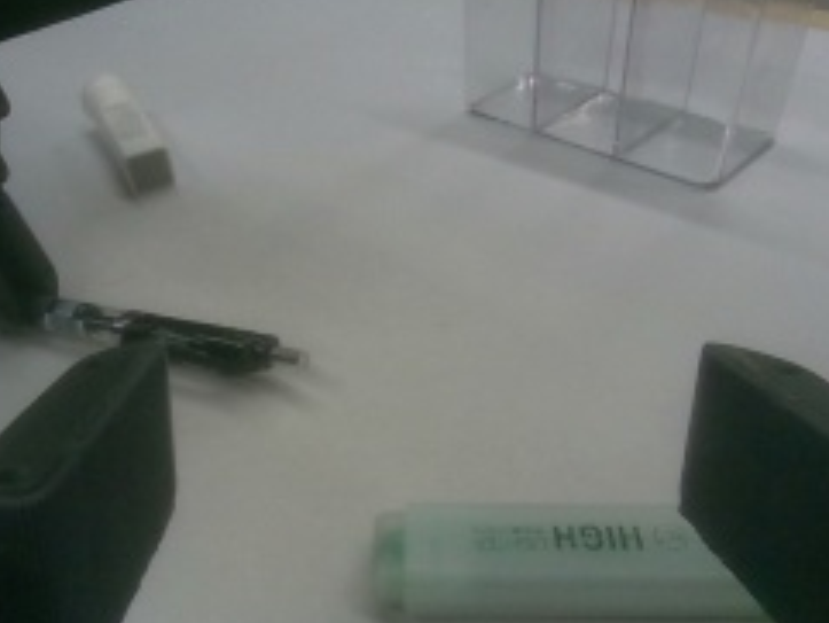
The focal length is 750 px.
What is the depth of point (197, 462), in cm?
20.8
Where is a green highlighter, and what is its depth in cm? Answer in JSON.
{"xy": [562, 559], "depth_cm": 15.8}
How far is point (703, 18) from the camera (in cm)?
25.7
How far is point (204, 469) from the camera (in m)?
0.207
